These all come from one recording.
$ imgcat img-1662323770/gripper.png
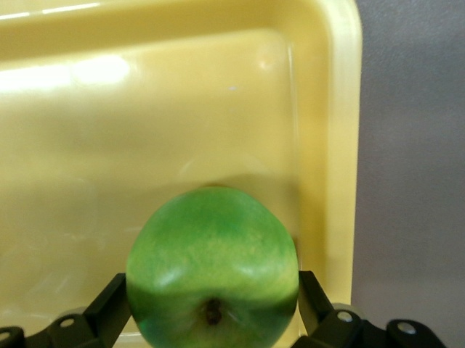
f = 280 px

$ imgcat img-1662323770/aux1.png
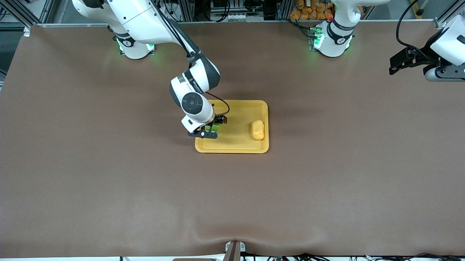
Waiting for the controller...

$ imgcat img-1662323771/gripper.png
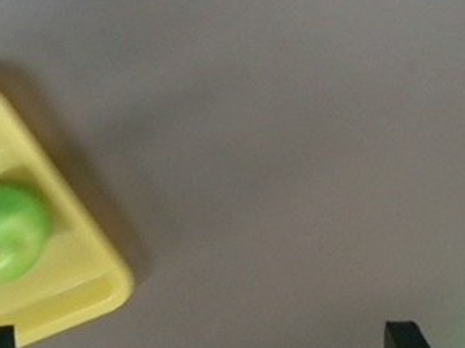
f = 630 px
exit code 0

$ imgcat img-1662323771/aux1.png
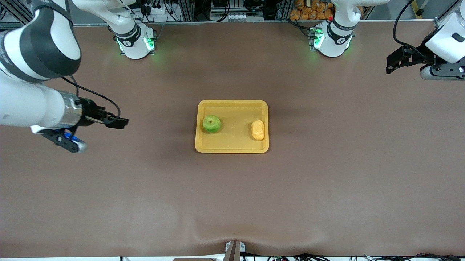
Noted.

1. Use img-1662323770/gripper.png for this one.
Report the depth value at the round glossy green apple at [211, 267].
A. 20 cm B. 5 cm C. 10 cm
C
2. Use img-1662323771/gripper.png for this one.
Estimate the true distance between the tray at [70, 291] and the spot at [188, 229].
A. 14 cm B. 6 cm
A
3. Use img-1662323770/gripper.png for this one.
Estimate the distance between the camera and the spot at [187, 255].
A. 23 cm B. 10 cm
B
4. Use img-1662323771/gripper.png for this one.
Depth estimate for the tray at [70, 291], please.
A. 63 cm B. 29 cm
A
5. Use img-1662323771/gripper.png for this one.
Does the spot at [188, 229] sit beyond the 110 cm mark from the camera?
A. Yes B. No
B
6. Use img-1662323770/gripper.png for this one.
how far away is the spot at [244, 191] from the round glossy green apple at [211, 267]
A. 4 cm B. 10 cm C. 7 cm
C
